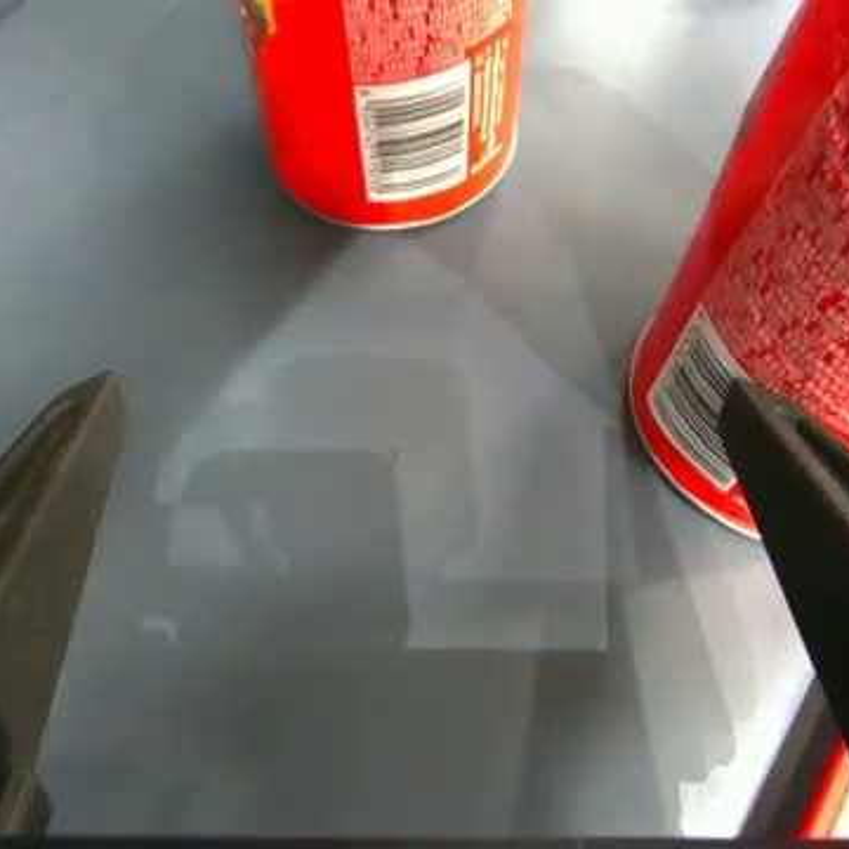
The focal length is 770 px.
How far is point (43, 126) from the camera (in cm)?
23.1
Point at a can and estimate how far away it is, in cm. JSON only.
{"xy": [387, 74], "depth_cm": 15.9}
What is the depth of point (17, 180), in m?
0.222
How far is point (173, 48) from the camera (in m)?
0.240
